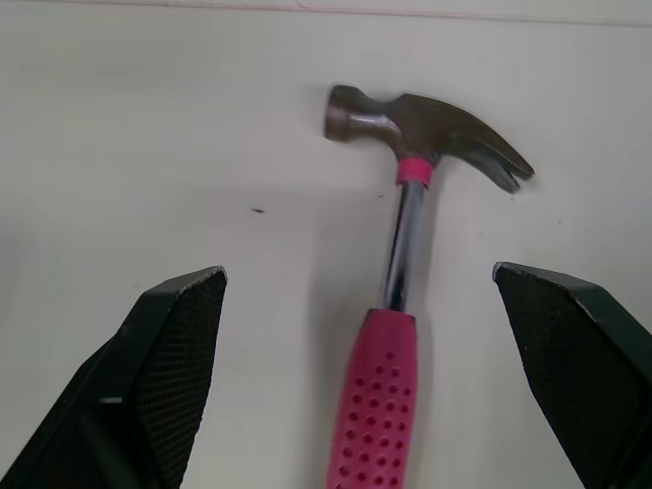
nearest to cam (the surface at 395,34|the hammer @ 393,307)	The hammer @ 393,307.
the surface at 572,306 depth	7.1 cm.
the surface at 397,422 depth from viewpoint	11.2 cm.
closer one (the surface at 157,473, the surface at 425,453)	The surface at 157,473.
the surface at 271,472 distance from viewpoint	11.8 cm.
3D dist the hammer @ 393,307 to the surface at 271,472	6.1 cm.
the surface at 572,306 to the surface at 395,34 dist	13.9 cm.
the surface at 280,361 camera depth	12.8 cm.
